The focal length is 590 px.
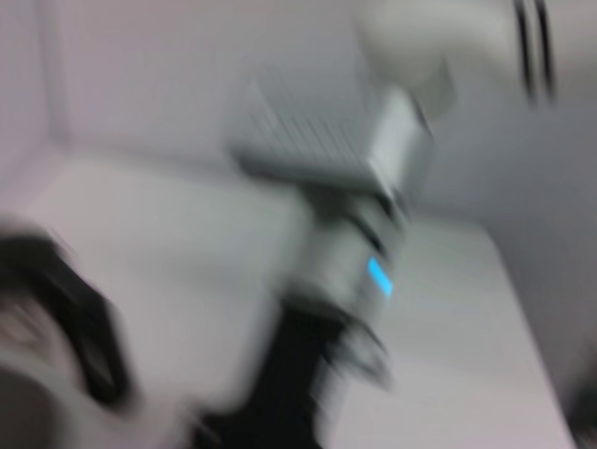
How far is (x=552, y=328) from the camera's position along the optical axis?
906mm

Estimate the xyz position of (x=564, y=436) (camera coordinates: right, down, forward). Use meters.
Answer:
(0.229, 0.183, 0.519)

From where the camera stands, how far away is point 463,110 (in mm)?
752

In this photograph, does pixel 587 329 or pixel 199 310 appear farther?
pixel 587 329

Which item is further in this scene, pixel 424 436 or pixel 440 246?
pixel 440 246

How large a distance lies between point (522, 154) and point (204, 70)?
1.379ft

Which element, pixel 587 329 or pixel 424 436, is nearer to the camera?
pixel 424 436

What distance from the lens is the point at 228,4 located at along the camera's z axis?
694 mm

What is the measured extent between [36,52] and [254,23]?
255 millimetres

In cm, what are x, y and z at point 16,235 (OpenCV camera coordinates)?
(-19.1, 0.8, 40.2)

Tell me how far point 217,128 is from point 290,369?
1.644 ft

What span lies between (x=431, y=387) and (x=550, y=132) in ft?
1.288

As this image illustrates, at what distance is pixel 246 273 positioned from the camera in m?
0.645

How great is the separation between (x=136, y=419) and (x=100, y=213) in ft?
1.008

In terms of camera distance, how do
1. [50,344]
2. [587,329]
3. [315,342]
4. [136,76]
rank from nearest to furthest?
[315,342], [50,344], [136,76], [587,329]

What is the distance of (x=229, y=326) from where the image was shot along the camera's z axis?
0.573m

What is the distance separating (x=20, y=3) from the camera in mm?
638

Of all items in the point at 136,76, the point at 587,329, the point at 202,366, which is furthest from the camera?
the point at 587,329

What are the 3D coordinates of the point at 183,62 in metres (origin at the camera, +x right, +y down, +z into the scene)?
(-0.141, -0.200, 0.730)

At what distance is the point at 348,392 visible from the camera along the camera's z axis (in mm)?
525

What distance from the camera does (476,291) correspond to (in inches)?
27.04

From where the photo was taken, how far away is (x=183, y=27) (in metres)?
0.708

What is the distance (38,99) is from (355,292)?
541mm
